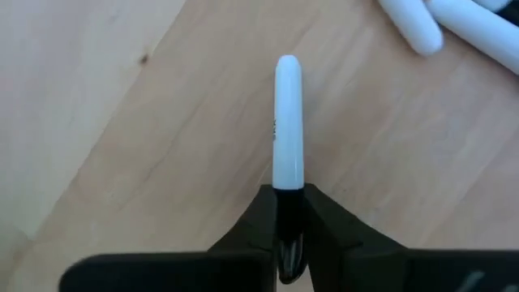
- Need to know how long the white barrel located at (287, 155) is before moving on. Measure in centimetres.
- 4.5cm
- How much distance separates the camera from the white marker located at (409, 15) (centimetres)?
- 8.5cm
